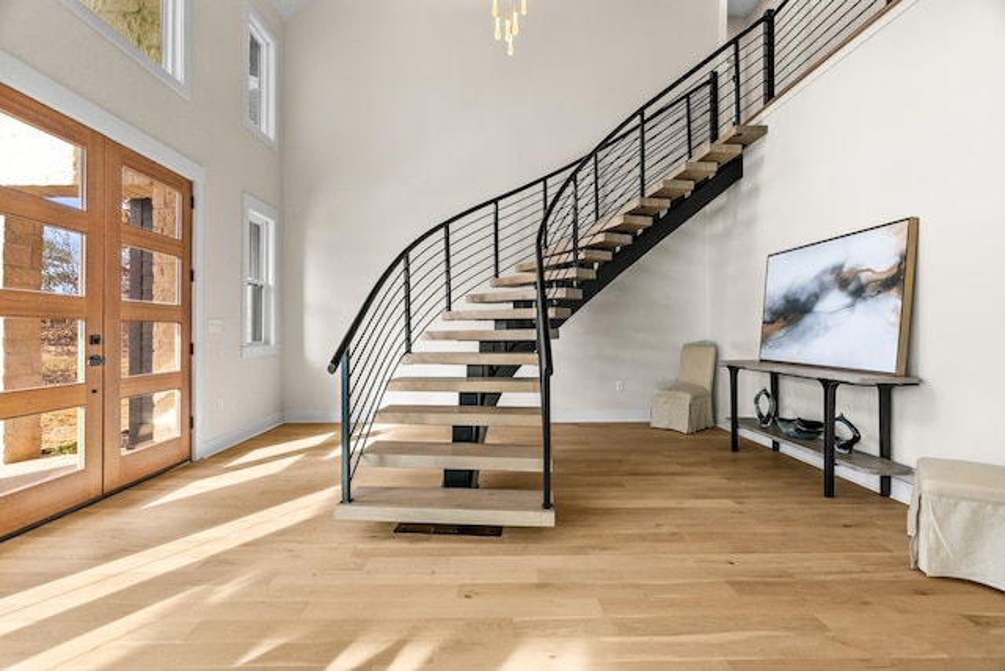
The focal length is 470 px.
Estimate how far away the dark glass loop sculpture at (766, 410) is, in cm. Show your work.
Opposite edges: (762, 388), (768, 426)
True size ≈ 33.4 cm
Size in pixels = √((768 - 762)² + (426 - 388)²) = 38 px
Distance = focal length · true size / size in pixels = 470 · 33.4 / 38 = 413.1 cm
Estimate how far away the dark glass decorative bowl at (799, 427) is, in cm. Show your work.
Opposite edges: (775, 423), (823, 429)
True size ≈ 37.8 cm
Size in pixels = √((823 - 775)² + (429 - 423)²) = 48 px
Distance = focal length · true size / size in pixels = 470 · 37.8 / 48 = 370.1 cm
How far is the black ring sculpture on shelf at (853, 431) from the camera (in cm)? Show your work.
Opposite edges: (842, 412), (842, 453)
True size ≈ 30.0 cm
Size in pixels = 453 - 412 = 41 px
Distance = focal length · true size / size in pixels = 470 · 30.0 / 41 = 343.9 cm
